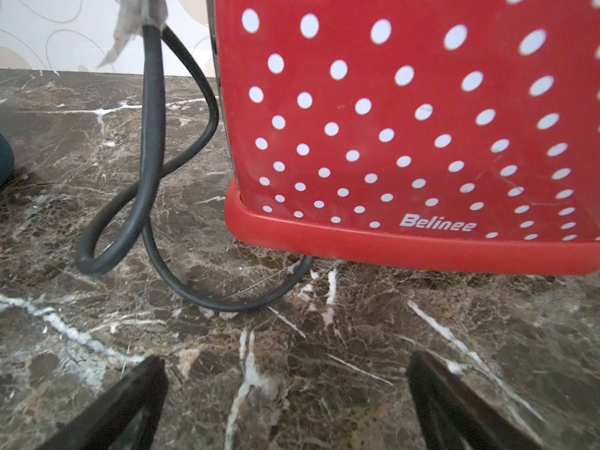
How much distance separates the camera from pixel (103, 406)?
Pixel (103, 406) sits about 6.5 centimeters away.
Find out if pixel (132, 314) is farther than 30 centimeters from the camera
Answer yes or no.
no
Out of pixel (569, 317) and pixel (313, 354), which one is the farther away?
I'd go with pixel (569, 317).
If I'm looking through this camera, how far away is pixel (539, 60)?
I'd estimate 8.9 centimeters.
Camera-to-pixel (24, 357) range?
It's about 14.3 centimeters away.
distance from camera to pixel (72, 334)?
15.3 centimeters from the camera.
